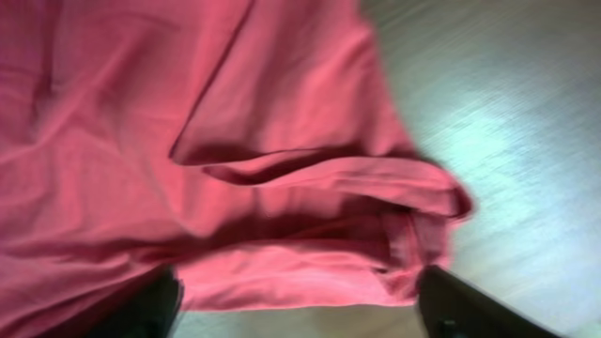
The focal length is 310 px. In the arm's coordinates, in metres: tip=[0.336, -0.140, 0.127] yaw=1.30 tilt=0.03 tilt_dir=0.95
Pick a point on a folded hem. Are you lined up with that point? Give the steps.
Folded hem: pixel (319, 178)
Where the gripper would land: (292, 135)
Offset right in the image ≈ 0.021 m
Offset up in the image ≈ -0.036 m
Image right, in the arm's axes = (cos(yaw), sin(yaw)) = (cos(1.30), sin(1.30)) = (0.267, 0.964)
Image up, in the arm's axes = (-sin(yaw), cos(yaw)) = (-0.964, 0.267)
Move = offset right × image right + offset up × image up = 0.021 × (0.267, 0.964) + (-0.036) × (-0.964, 0.267) = (0.040, 0.011) m
Target = tip + move = (0.336, -0.140) + (0.040, 0.011) = (0.376, -0.129) m
Length of the move = √(0.040² + 0.011²) = 0.041 m
Lined up (within 0.02 m)? 0.041 ≥ 0.02, so no
